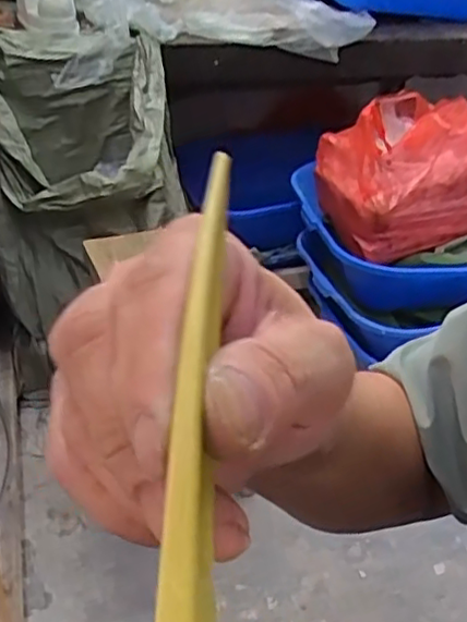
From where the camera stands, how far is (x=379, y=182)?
4.339 feet

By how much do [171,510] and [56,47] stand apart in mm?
1468

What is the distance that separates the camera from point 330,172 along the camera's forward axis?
141.6 centimetres

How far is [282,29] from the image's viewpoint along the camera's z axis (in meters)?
1.502

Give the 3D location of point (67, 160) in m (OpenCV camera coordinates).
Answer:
(-0.353, -0.315, 1.527)

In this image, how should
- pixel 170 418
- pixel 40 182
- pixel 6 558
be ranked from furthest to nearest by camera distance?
pixel 40 182, pixel 6 558, pixel 170 418

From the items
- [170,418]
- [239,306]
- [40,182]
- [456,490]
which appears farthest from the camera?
[40,182]

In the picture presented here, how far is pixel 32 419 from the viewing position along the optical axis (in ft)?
4.907

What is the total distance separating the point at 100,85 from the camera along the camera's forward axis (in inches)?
57.44

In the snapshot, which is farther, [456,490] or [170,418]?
[456,490]

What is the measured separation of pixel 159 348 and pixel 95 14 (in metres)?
1.457

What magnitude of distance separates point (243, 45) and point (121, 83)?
0.854ft

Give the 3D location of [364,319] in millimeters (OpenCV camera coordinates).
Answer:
(270, 20, 1439)

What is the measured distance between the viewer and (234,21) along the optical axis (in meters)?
1.495

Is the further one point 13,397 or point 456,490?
point 13,397

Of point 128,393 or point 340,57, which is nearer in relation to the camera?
point 128,393

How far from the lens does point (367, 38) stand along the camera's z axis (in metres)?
1.561

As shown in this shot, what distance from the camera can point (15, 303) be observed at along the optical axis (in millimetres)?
1444

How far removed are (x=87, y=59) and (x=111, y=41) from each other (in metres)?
0.059

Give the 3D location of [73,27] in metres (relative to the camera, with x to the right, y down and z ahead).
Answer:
(-0.315, -0.554, 1.452)

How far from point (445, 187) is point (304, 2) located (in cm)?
46.4

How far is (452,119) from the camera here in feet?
4.365

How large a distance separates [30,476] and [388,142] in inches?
37.09
